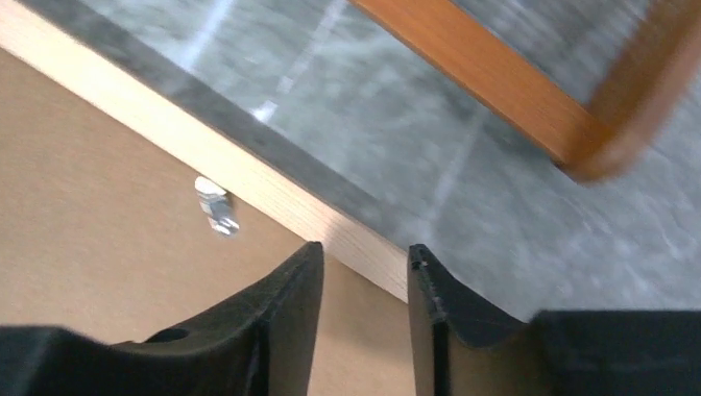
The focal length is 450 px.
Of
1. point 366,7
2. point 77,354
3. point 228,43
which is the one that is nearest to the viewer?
point 77,354

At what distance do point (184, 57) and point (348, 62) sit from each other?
0.06 metres

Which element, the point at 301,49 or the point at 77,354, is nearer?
the point at 77,354

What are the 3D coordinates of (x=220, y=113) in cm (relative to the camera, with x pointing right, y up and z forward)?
(-4.9, 3.2, 17.4)

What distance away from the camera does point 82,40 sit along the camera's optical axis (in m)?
0.17

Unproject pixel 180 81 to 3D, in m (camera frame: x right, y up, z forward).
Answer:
(-0.062, 0.043, 0.172)

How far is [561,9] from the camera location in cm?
17.9

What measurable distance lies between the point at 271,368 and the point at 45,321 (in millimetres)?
123

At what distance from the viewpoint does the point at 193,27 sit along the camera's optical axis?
0.17 metres

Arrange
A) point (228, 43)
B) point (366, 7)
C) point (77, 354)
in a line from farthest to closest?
point (228, 43) > point (366, 7) > point (77, 354)

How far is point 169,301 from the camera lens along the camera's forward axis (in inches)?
6.64

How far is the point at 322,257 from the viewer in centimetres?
16.1

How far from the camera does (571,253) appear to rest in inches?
7.49

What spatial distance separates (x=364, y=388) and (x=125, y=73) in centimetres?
14.2

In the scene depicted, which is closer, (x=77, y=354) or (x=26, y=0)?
(x=77, y=354)

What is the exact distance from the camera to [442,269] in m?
0.11

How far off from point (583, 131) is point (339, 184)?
0.309 ft

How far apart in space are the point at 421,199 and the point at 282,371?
104 mm

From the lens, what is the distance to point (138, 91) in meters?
0.15

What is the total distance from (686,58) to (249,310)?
161 millimetres

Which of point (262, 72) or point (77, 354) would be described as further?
point (262, 72)

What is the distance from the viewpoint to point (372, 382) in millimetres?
178

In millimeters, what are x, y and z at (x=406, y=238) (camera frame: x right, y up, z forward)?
(23, -16, 184)
